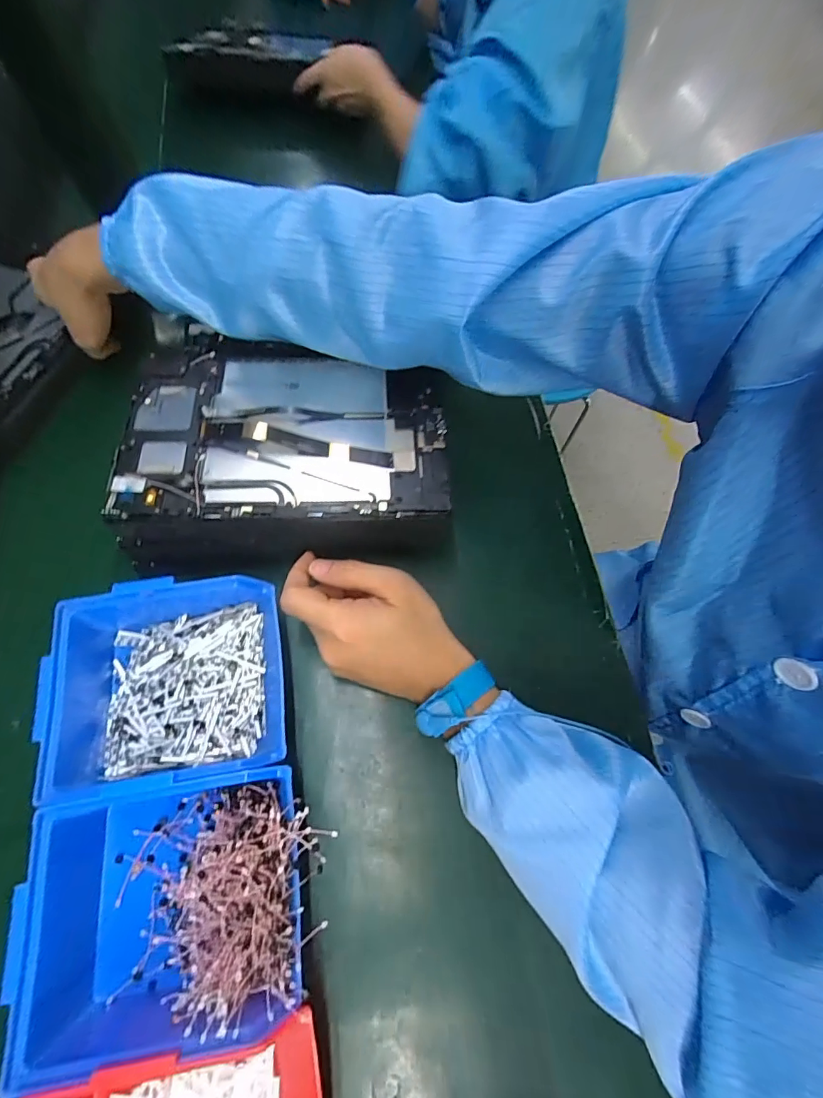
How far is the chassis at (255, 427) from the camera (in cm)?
37.1
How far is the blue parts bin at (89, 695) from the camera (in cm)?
31.5
